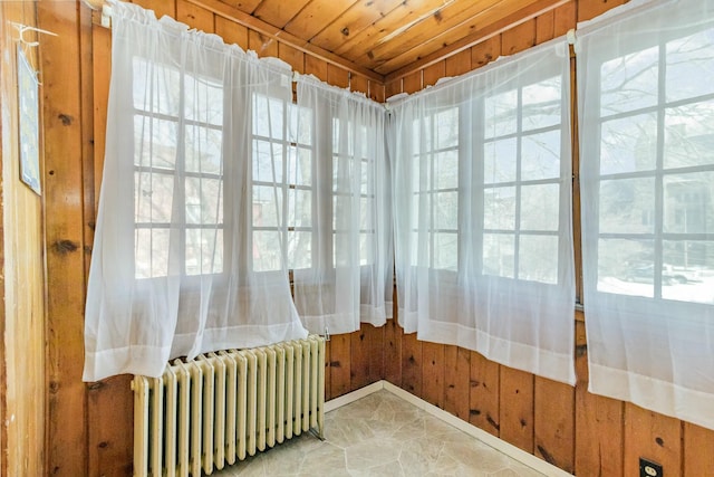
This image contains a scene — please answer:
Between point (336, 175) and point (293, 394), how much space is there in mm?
1393

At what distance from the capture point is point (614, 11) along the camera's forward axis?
1.47 m

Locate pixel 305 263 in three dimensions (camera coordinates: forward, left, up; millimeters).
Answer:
(2082, 329, -156)

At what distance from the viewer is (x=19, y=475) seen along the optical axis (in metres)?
1.00

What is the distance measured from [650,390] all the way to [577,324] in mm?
364

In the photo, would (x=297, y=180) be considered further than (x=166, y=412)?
Yes

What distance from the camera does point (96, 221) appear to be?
148 centimetres

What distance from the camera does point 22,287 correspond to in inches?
41.8

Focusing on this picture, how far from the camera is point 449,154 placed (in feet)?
6.97

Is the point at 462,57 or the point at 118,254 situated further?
the point at 462,57

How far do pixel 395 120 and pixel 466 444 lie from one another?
7.34ft

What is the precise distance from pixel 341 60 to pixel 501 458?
2774 millimetres

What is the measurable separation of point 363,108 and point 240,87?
0.90 metres

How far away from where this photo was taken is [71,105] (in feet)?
4.72

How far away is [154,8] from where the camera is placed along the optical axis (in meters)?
1.61

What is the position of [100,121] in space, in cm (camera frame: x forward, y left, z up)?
(150, 117, 54)

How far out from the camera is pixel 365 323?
2605mm

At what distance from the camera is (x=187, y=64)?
160 cm

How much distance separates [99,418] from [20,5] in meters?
1.67

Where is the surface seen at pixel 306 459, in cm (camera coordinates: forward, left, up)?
(187, 29, -126)
